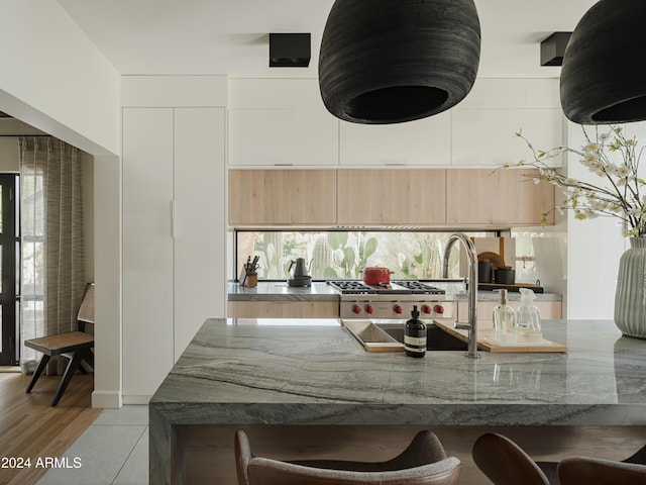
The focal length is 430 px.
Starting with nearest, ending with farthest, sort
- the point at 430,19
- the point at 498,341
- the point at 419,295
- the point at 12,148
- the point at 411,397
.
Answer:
the point at 430,19 < the point at 411,397 < the point at 498,341 < the point at 419,295 < the point at 12,148

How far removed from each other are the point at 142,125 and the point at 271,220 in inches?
48.3

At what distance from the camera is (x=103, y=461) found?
8.36ft

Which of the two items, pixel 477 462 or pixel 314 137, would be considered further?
pixel 314 137

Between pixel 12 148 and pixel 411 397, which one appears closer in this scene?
pixel 411 397

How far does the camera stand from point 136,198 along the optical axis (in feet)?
10.9

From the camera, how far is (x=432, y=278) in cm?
417

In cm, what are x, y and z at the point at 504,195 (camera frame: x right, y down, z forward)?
(148, -38, 353)

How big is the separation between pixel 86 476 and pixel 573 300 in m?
3.52

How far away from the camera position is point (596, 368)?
1365 mm

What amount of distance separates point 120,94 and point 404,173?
2.31 meters

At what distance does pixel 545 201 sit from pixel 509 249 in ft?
1.91

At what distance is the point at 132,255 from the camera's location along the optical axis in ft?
10.9

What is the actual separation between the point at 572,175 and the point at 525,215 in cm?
46

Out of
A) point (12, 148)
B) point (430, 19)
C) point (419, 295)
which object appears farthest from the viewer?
point (12, 148)

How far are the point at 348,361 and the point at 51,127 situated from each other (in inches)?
86.1

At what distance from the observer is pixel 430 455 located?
107 cm

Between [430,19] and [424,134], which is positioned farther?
[424,134]

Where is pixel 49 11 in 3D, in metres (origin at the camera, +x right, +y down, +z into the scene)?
(-1.44, -1.22, 2.28)

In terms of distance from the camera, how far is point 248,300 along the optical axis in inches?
132

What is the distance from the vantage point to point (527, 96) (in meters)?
3.47

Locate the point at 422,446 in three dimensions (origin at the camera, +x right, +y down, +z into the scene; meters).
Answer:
(0.26, 0.53, 1.11)

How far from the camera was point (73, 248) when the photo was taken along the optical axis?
416 cm
